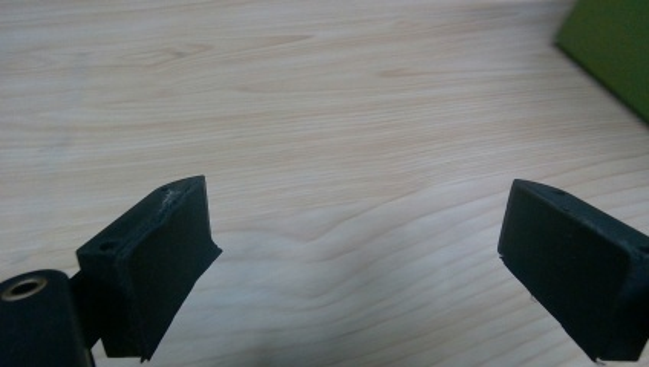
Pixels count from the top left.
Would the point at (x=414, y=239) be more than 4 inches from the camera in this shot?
Yes
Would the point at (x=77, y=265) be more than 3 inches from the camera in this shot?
Yes
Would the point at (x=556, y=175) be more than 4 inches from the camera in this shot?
Yes
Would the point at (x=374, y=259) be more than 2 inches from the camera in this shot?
Yes
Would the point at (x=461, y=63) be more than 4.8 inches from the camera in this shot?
Yes
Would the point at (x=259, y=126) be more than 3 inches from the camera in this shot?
Yes
